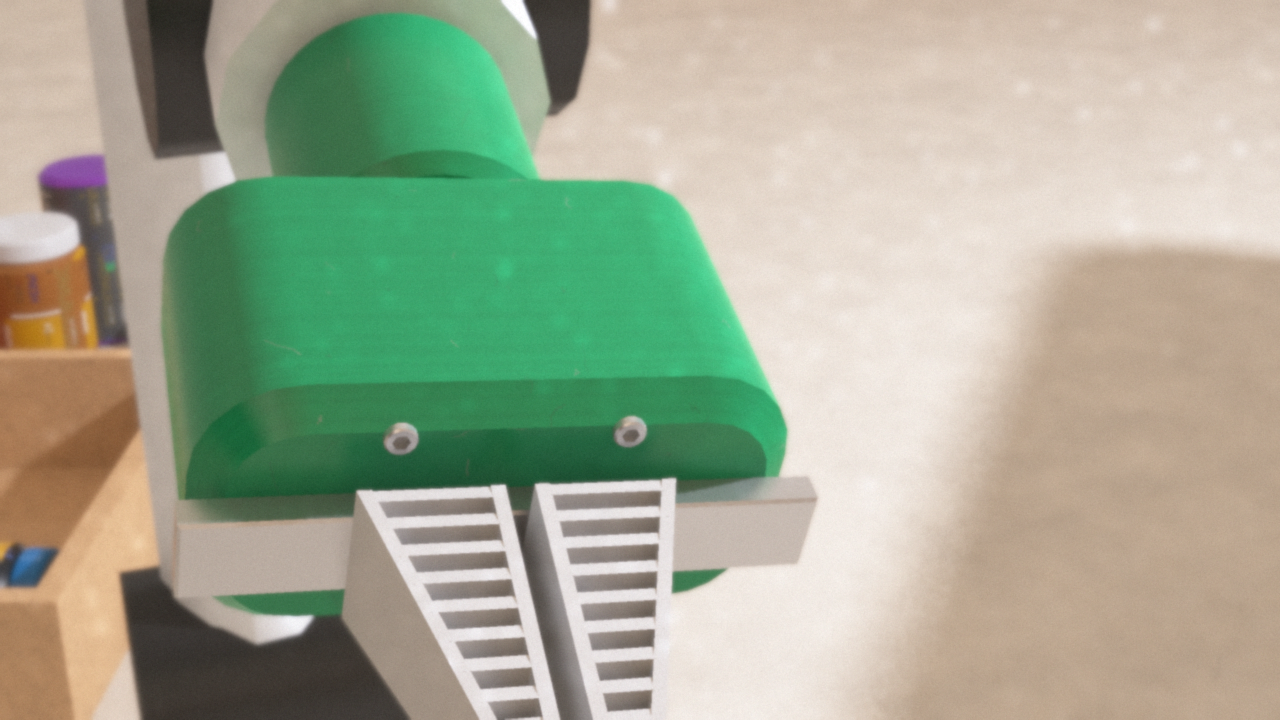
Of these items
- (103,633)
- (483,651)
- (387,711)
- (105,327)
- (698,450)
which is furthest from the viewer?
(105,327)

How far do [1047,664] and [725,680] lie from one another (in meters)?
0.157

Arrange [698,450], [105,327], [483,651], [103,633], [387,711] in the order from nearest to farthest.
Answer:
[483,651]
[698,450]
[387,711]
[103,633]
[105,327]

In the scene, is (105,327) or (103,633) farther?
(105,327)

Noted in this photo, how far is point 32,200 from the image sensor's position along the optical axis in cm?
167.1

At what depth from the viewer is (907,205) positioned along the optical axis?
5.267 feet

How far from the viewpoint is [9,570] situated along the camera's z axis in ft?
3.052

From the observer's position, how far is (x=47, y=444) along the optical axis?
116.0 cm

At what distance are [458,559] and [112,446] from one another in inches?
36.91

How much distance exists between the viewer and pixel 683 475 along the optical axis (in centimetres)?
29.4

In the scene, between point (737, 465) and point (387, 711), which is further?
point (387, 711)

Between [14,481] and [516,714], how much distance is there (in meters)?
0.965

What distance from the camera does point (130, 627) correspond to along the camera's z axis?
2.093 feet

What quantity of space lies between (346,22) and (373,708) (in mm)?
347

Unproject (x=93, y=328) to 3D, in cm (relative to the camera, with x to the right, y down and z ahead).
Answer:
(-35.8, -2.1, 126.8)

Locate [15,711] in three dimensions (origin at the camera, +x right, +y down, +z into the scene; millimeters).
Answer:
(-288, 162, 893)

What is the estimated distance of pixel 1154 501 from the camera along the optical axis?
3.611ft

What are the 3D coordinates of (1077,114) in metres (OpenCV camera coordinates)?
(0.418, -0.234, 1.850)

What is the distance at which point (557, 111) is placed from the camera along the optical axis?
0.443 meters

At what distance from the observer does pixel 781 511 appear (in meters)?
0.296

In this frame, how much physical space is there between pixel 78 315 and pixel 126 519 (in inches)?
12.29

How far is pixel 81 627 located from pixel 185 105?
0.563m
